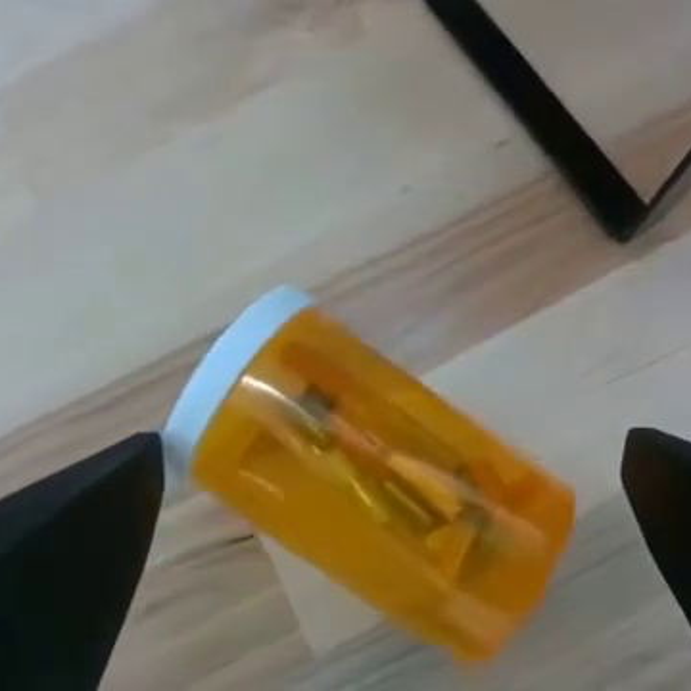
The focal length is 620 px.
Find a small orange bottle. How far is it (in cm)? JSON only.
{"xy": [311, 432], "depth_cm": 11.0}
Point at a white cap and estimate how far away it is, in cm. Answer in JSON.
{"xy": [263, 317], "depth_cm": 11.6}
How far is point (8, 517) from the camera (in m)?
0.073
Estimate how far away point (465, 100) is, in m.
0.160
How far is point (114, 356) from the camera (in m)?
0.155
